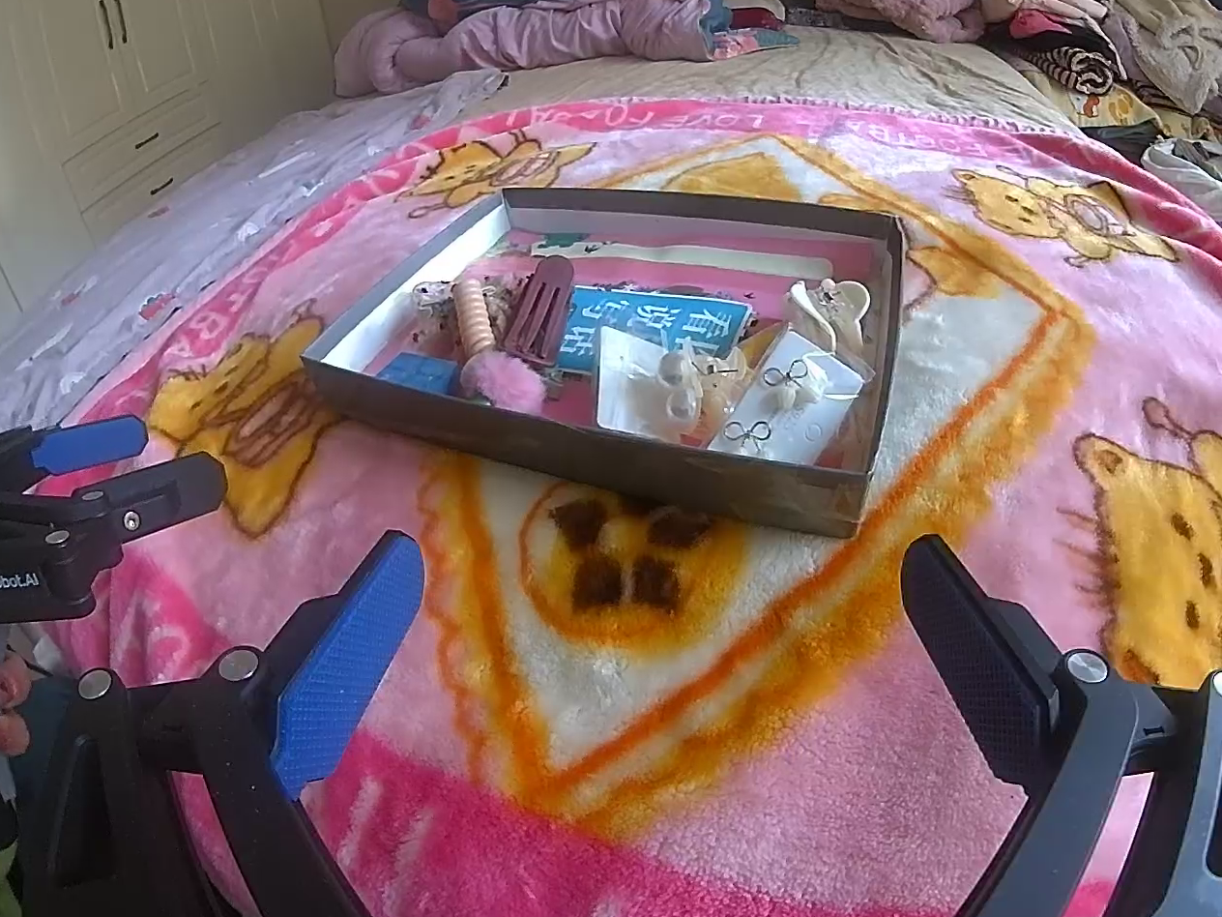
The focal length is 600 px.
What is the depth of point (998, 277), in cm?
35.6
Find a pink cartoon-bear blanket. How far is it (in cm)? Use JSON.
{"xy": [740, 781], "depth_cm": 15.8}
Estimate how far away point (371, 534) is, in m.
0.242
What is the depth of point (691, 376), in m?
0.264
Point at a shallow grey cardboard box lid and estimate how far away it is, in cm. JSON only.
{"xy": [799, 497], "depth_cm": 21.4}
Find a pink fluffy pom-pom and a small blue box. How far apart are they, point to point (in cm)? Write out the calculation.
Pink fluffy pom-pom: pixel (492, 374), depth: about 27.0 cm
Small blue box: pixel (406, 366), depth: about 29.7 cm
Offset in the image plane: about 5.7 cm
Depth offset = 29.7 - 27.0 = 2.7 cm
Distance = sqrt(offset in the image plane^2 + depth offset^2) = sqrt(5.7^2 + 2.7^2) = 6.3 cm
